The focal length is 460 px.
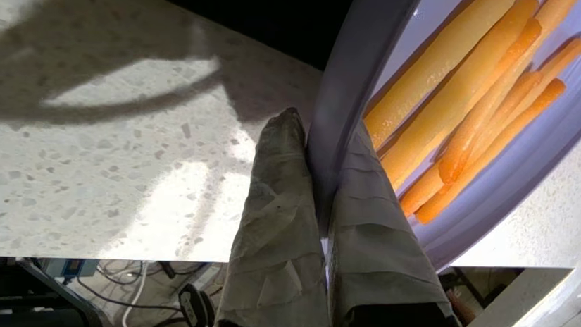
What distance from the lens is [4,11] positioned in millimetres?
106

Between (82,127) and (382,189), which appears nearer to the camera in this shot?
(382,189)

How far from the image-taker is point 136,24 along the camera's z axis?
0.123 m

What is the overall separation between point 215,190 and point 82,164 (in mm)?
53

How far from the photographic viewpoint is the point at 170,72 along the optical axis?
0.453 feet

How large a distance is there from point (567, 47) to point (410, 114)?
9.2 cm

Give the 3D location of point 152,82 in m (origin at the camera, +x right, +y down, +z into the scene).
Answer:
(-0.042, -0.025, 0.137)

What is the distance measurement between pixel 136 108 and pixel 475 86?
117mm

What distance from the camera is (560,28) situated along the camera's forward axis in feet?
0.634

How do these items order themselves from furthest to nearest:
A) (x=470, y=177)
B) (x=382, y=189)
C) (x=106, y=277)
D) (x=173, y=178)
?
(x=106, y=277), (x=470, y=177), (x=173, y=178), (x=382, y=189)

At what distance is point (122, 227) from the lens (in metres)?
0.167

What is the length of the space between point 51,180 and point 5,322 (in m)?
0.359

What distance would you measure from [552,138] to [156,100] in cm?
19.3

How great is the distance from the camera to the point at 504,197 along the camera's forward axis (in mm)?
240

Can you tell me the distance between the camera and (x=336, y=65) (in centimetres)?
10.4

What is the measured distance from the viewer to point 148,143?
15.1 cm

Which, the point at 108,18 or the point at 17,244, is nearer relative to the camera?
the point at 108,18

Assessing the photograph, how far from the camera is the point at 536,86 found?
20.3cm

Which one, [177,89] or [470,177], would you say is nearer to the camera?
[177,89]

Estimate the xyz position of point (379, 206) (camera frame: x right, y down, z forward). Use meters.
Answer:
(0.018, 0.009, 0.096)

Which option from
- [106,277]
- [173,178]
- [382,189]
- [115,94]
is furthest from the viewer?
[106,277]

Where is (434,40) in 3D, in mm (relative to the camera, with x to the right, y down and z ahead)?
(47, -40, 152)

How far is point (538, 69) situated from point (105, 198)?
0.184 metres
